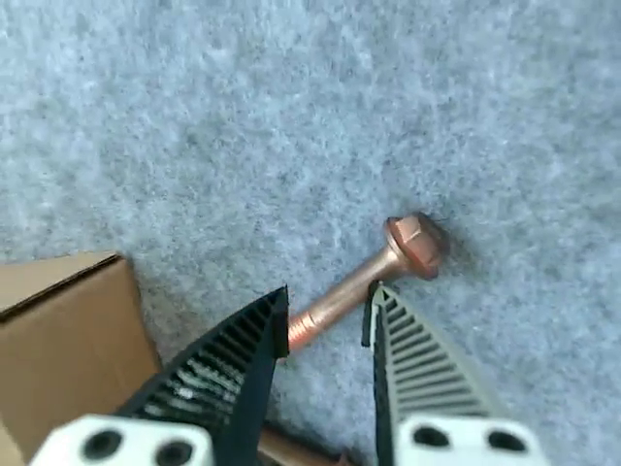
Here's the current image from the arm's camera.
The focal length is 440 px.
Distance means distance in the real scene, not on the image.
line length the point at column 568, row 423 to the point at column 483, row 170: 8 centimeters
estimated depth of the point at column 31, row 349: 11 centimeters
the point at column 219, row 111 range from camera: 13 centimeters
sensor-to-point at column 187, row 34 distance: 12 centimeters
the point at column 219, row 111 → the point at column 419, row 282 length: 8 centimeters
